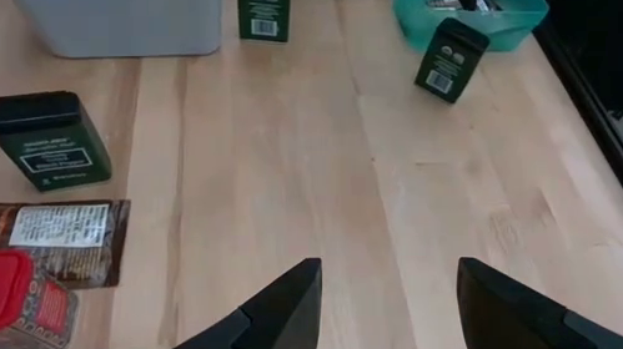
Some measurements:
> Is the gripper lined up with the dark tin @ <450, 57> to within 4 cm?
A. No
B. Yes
A
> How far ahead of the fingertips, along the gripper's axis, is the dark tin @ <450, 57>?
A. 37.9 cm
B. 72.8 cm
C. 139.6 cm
A
